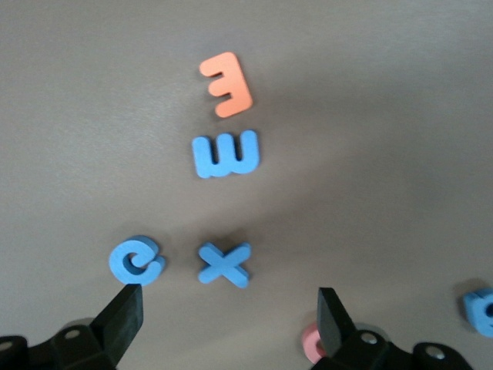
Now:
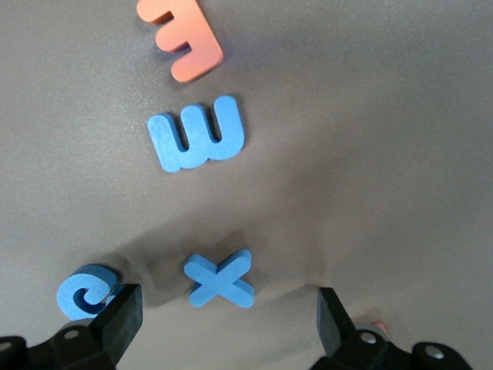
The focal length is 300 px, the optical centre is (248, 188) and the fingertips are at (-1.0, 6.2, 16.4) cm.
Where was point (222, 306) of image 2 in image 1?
[223, 284]
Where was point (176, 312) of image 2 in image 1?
[188, 285]
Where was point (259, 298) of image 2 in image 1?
[252, 281]
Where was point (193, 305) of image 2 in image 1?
[201, 281]
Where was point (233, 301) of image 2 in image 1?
[232, 281]
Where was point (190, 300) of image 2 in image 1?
[200, 277]
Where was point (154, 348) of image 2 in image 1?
[165, 314]
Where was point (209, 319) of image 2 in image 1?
[211, 294]
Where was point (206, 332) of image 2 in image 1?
[207, 305]
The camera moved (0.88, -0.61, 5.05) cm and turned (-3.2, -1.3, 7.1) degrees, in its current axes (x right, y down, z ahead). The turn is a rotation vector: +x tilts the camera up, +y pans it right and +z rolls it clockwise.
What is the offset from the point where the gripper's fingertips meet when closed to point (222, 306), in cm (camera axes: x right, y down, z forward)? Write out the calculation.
Same point in image 1: (223, 284)
Lens distortion: small
With the camera's turn undone = (223, 284) rotated by (3.2, 1.3, -7.1) degrees = (241, 268)
Shift in y = 268 - 306 = -38 px
Pixels from centre = 268 - 188 = 80 px
Depth = (focal length * move down - pixels from centre * move ahead) / shift = (300 * (-0.61) - 80 * 5.05) / (-38) = (-183 - 404) / (-38) = -587 / (-38) = 15.4 cm
Right of the camera = (x - centre x) * depth / focal length = (222 - 248) * 15.4 / 300 = -1.3 cm
Down from the camera = (y - centre y) * depth / focal length = (306 - 188) * 15.4 / 300 = 6.1 cm
From the fingertips = (right, down, depth) - fingertips = (-1.3, 6.1, 15.4) - (-1.0, 6.2, 16.4) = (-0.3, -0.1, -1.0) cm
Between the fingers? yes
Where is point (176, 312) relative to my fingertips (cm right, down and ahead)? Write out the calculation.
Same point in image 1: (188, 285)
Lens distortion: small
With the camera's turn undone = (188, 285) rotated by (3.2, 1.3, -7.1) degrees = (207, 273)
Shift in y = 273 - 312 = -39 px
Pixels from centre = 273 - 188 = 85 px
Depth = (focal length * move down - pixels from centre * move ahead) / shift = (300 * (-0.61) - 85 * 5.05) / (-39) = (-183 - 429.25) / (-39) = -612.25 / (-39) = 15.7 cm
Right of the camera = (x - centre x) * depth / focal length = (176 - 248) * 15.7 / 300 = -3.8 cm
Down from the camera = (y - centre y) * depth / focal length = (312 - 188) * 15.7 / 300 = 6.5 cm
From the fingertips = (right, down, depth) - fingertips = (-3.8, 6.5, 15.7) - (-1.0, 6.2, 16.4) = (-2.8, 0.3, -0.7) cm
Between the fingers? maybe
